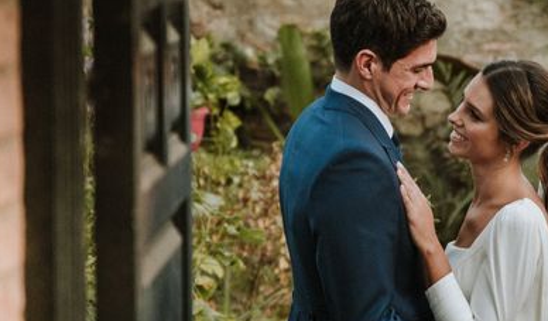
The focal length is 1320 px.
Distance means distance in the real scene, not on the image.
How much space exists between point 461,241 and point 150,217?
1299 millimetres

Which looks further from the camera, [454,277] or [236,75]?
[236,75]

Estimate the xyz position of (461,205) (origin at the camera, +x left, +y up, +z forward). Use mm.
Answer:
(-1108, -270, 7807)

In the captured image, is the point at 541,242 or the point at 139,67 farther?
the point at 541,242

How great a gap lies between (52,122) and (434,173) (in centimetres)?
575

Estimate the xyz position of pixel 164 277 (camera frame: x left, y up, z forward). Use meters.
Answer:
(0.27, -0.29, 3.30)

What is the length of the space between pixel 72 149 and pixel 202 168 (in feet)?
13.6

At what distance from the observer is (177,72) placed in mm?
3626

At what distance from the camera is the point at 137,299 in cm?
292

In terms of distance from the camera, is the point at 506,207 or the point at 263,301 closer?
the point at 506,207

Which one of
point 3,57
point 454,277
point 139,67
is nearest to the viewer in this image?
point 3,57

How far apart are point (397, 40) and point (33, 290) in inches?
61.4

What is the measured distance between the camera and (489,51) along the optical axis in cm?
829

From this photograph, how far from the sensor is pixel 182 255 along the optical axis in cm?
355

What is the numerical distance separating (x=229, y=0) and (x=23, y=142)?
19.9 ft

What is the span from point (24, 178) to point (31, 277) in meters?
0.19

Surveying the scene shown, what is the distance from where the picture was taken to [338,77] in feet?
12.7

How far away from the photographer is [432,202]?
7810 millimetres

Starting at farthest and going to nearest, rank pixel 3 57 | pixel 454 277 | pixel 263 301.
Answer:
pixel 263 301
pixel 454 277
pixel 3 57

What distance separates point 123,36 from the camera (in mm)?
2971

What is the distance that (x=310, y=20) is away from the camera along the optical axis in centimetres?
846

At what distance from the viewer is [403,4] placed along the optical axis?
150 inches

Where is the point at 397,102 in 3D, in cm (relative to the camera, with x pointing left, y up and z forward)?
(-36, 17, 390)
